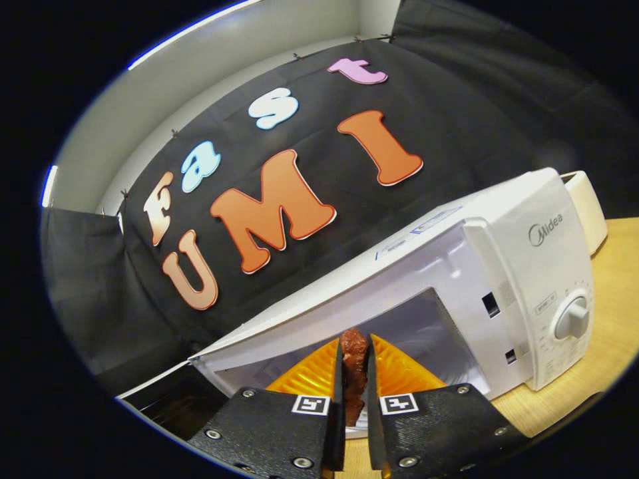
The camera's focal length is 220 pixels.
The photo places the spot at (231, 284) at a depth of 67 centimetres.
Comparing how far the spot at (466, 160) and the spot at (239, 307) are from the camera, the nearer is the spot at (466, 160).
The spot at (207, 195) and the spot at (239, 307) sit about 47 centimetres from each other.
